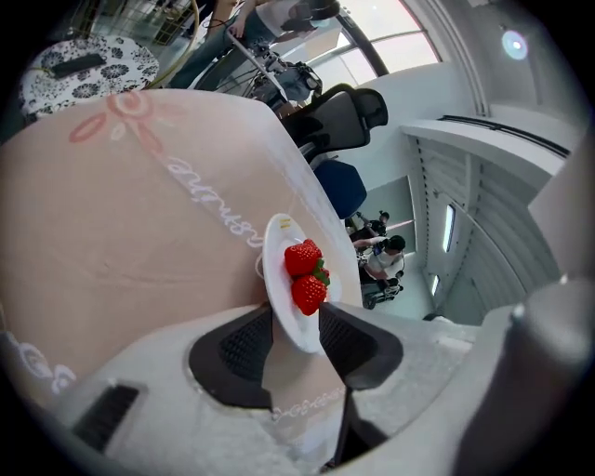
Prompt: Say whether the spot at (409, 203) is located less than 100 cm from the camera that shot this.
Response: no

Prompt: Give a pixel on any strawberries, and its distance along the optical axis in cm.
Response: (304, 270), 10.8 cm

